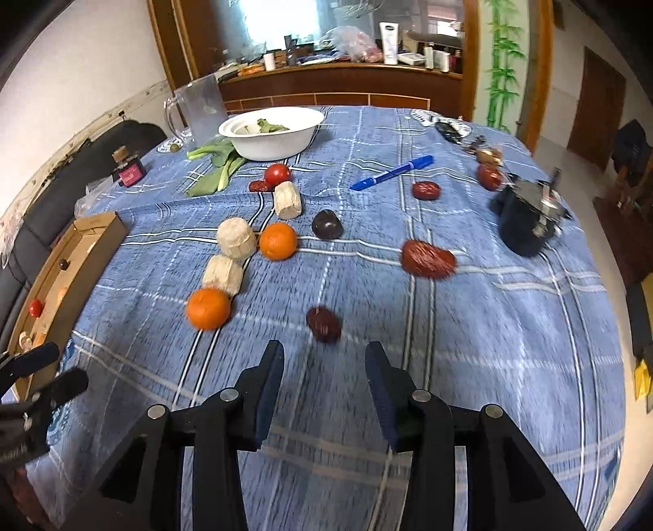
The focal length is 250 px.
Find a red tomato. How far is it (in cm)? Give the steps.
Pixel: (277, 174)
Edges: (264, 179), (289, 168)
Size in pixels = sqrt((289 - 264)**2 + (179 - 168)**2) = 27 px
Actual size ~ 3.1 cm
Distance = focal length * actual size / size in pixels = 250 * 3.1 / 27 = 28.7 cm
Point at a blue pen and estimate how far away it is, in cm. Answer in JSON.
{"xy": [425, 161], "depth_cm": 27.9}
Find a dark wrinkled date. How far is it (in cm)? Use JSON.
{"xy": [423, 259], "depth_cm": 17.1}
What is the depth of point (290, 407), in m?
0.139
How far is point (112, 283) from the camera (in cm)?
22.4
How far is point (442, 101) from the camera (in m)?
0.589
